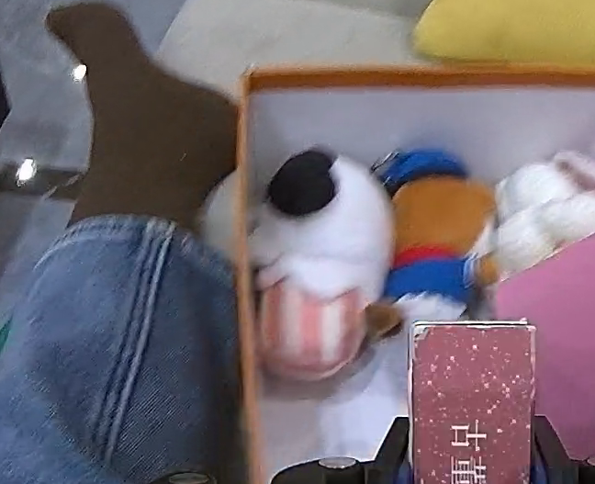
Does the dark-red card pack @ (473, 467) appear closer to the camera than the spot at pixel (151, 380) in this picture?
Yep

How far do you reckon the spot at pixel (151, 380) is from the dark-red card pack @ (473, 467)?
The distance of the spot at pixel (151, 380) from the dark-red card pack @ (473, 467) is about 18.4 cm.

Now find how far the spot at pixel (98, 280) is from the spot at pixel (385, 404).
The real-world distance between the spot at pixel (385, 404) and the spot at pixel (98, 280) is approximately 15.0 cm.

